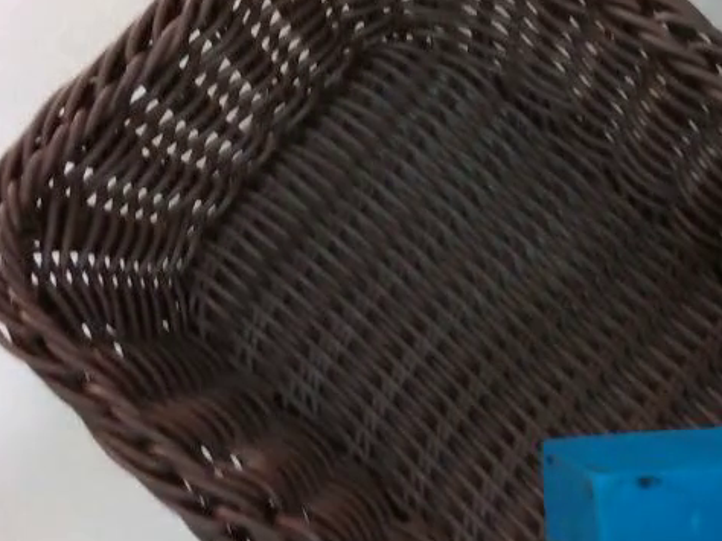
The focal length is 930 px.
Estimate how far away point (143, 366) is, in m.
0.266
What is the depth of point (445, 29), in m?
0.304
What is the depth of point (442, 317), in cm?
29.6
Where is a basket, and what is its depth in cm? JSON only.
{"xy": [352, 233], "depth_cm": 30.0}
